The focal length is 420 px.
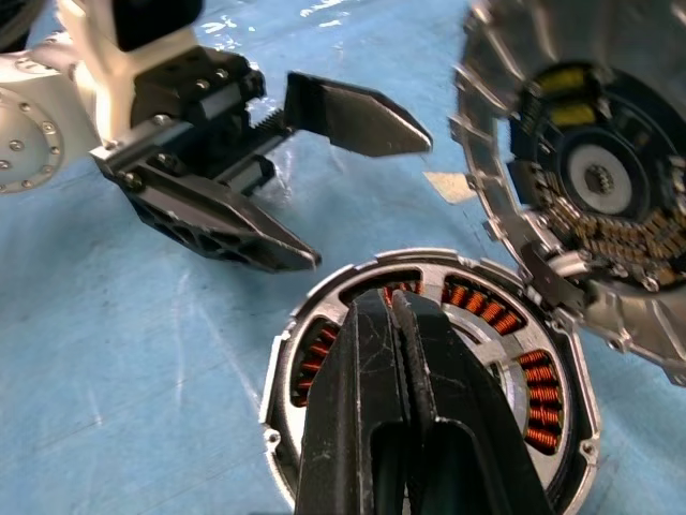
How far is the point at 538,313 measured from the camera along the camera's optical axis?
12.2 cm

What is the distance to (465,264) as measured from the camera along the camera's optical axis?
5.33 inches

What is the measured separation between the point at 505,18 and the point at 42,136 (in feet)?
0.678

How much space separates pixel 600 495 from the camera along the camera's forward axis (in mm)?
124

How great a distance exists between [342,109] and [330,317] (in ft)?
0.314

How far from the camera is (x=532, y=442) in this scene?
110mm

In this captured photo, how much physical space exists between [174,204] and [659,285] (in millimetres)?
131

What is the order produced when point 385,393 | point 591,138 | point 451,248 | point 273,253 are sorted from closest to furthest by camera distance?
point 385,393
point 591,138
point 273,253
point 451,248

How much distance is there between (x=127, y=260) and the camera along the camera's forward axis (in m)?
0.220

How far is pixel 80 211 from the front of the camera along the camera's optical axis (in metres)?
0.255

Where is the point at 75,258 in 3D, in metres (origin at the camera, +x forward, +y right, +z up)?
(0.230, -0.144, 0.002)

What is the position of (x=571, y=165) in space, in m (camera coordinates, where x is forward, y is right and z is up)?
(0.095, 0.053, 0.022)

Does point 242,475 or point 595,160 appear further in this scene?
point 242,475

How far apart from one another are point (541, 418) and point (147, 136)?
0.150m

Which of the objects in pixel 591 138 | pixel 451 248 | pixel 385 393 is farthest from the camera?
pixel 451 248

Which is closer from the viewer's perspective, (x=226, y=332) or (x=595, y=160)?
(x=595, y=160)

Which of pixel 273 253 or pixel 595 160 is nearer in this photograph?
pixel 595 160

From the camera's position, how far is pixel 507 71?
0.092 meters

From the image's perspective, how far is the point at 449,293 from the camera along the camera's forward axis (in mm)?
133

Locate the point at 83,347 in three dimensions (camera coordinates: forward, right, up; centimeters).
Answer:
(19.1, -11.6, -3.9)

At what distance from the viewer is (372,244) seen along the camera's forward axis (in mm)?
198

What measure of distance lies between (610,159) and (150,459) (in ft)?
0.554

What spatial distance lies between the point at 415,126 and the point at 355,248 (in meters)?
0.062
